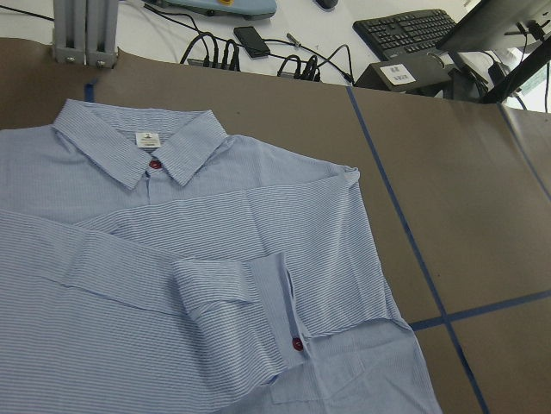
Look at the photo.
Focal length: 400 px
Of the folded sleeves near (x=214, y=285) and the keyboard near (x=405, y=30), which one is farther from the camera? The keyboard is further.
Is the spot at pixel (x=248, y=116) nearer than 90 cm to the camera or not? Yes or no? yes
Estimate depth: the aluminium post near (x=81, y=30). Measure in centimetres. The depth is 43.6 cm.
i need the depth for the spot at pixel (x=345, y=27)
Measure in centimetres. Approximately 98.1 cm.
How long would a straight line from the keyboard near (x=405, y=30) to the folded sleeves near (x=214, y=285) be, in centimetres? approx 94.7 cm
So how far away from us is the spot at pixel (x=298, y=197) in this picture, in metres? 0.516 m, roughly.
